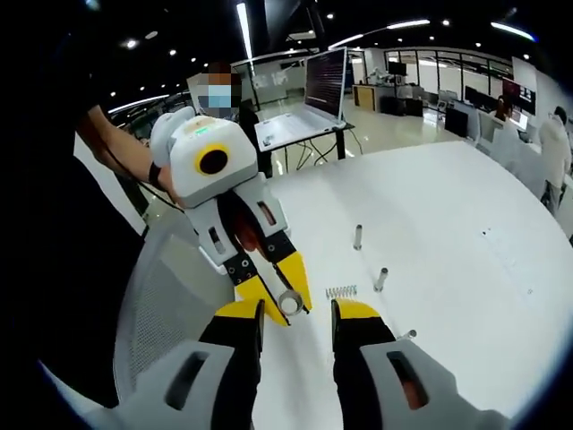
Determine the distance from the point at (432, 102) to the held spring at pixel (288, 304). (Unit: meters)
About 6.010 m.
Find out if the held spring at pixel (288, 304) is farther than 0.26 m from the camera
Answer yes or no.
no
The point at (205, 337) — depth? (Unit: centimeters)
Close to 6.3 cm.
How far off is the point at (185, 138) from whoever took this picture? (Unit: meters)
Close to 0.111 m.
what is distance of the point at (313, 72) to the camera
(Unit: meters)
Close to 0.554 m.
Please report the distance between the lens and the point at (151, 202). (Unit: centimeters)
That's 245.6 cm.
